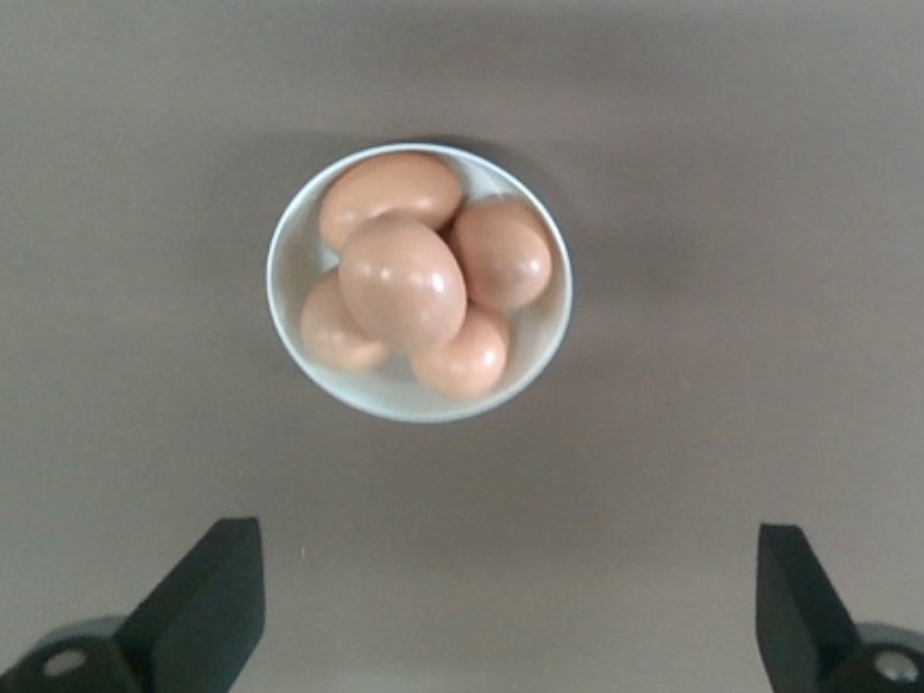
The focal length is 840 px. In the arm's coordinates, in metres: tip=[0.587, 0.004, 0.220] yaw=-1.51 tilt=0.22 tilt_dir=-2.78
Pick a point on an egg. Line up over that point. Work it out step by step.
Egg: pixel (398, 272)
Going straight down, the gripper lands at: (512, 251)
Error right in the picture ≈ -0.042 m
Error up in the picture ≈ 0.000 m
Picture right, in the arm's axes = (cos(yaw), sin(yaw)) = (cos(-1.51), sin(-1.51)) = (0.061, -0.998)
Picture up, in the arm's axes = (-sin(yaw), cos(yaw)) = (0.998, 0.061)
Move = error right * picture right + error up * picture up = -0.042 * (0.061, -0.998) + 0.000 * (0.998, 0.061) = (-0.003, 0.042) m
Target = tip + move = (0.587, 0.004) + (-0.003, 0.042) = (0.584, 0.046) m
Distance to move = sqrt((-0.003)^2 + 0.042^2) = 0.042 m
Lined up before moving (within 0.02 m)? 0.042 >= 0.02, so no
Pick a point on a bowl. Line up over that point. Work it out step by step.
Bowl: pixel (388, 392)
Going straight down, the gripper lands at: (512, 251)
Error right in the picture ≈ -0.054 m
Error up in the picture ≈ -0.065 m
Picture right, in the arm's axes = (cos(yaw), sin(yaw)) = (cos(-1.51), sin(-1.51)) = (0.061, -0.998)
Picture up, in the arm's axes = (-sin(yaw), cos(yaw)) = (0.998, 0.061)
Move = error right * picture right + error up * picture up = -0.054 * (0.061, -0.998) + (-0.065) * (0.998, 0.061) = (-0.068, 0.050) m
Target = tip + move = (0.587, 0.004) + (-0.068, 0.050) = (0.519, 0.054) m
Distance to move = sqrt((-0.068)^2 + 0.050^2) = 0.084 m
Lined up before moving (within 0.02 m)? 0.084 >= 0.02, so no
